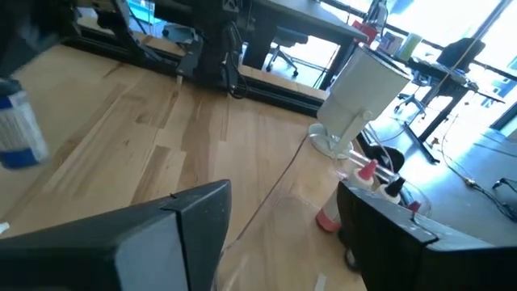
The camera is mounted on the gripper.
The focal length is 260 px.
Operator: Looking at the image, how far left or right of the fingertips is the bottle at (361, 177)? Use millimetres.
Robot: 109 mm right
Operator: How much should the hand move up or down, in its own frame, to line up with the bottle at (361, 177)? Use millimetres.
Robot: 92 mm down
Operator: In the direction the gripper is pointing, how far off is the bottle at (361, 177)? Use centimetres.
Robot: 19 cm
